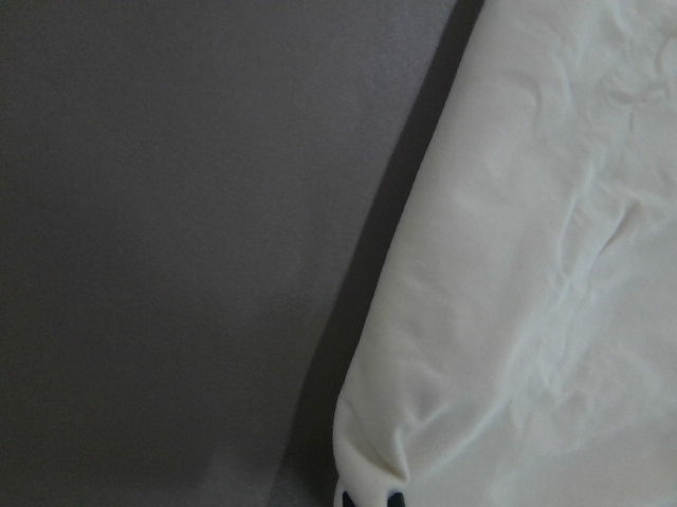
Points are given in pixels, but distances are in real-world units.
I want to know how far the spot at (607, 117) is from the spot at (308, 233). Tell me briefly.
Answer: About 11.8cm, straight-line.
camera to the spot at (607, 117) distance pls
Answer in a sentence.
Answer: That's 17.7cm.
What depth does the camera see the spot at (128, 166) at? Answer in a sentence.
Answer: It's about 13.0cm away.
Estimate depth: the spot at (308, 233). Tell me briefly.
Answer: 15.0cm or so.
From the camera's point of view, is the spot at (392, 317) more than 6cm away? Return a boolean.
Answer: True
